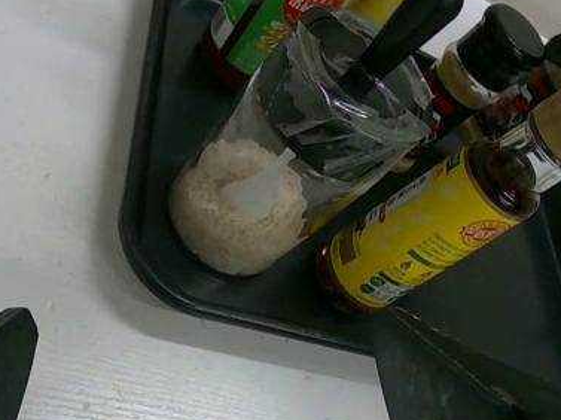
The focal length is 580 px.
would 30 mm of forward travel leave the gripper short of the yellow-labelled bottle @ column 476, row 195 Answer: yep
The black tray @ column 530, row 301 is on the left or the right of the end effector? Answer: right
pointing line of jaws within 50 mm of the yellow-labelled bottle @ column 476, row 195 Answer: nope
